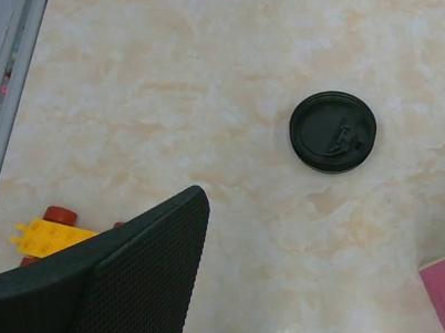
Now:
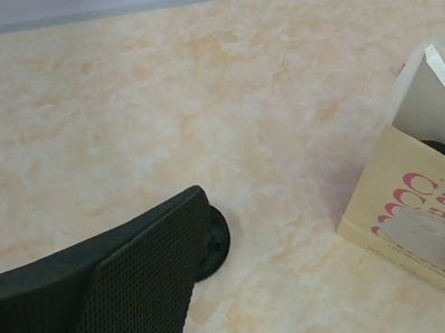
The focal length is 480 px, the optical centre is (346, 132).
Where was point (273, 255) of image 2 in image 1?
[409, 174]
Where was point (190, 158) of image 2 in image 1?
[350, 55]
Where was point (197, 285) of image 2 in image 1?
[326, 179]
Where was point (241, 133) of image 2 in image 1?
[405, 46]
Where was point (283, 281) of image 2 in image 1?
[413, 203]
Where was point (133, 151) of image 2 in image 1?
[297, 31]
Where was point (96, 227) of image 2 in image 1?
[248, 91]
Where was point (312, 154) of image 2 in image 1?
out of view
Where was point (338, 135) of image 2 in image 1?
out of view
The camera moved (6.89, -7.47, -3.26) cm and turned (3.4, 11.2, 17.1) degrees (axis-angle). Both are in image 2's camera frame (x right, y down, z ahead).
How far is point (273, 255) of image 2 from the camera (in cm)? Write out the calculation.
Match in image 1: (409, 174)
Lens distortion: small
Corrected for the turn = (409, 174) rotated by (-3.4, -11.2, -17.1) degrees = (330, 196)
Disparity in y = 196 − 255 = -59 px
Pixels from centre = 196 − 132 = 64 px
Depth = (focal length × move down − pixels from centre × move ahead) / disparity = (480 × (-7.47) − 64 × (-3.26)) / (-59) = (-3585.6 − (-208.64)) / (-59) = -3376.96 / (-59) = 57.2 cm
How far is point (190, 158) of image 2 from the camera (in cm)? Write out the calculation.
Match in image 1: (350, 55)
Lens distortion: small
Corrected for the turn = (350, 55) rotated by (-3.4, -11.2, -17.1) degrees = (238, 99)
Disparity in y = 99 − 158 = -59 px
Pixels from centre = 99 − 132 = -33 px
Depth = (focal length × move down − pixels from centre × move ahead) / disparity = (480 × (-7.47) − (-33) × (-3.26)) / (-59) = (-3585.6 − 107.58) / (-59) = -3693.18 / (-59) = 62.6 cm
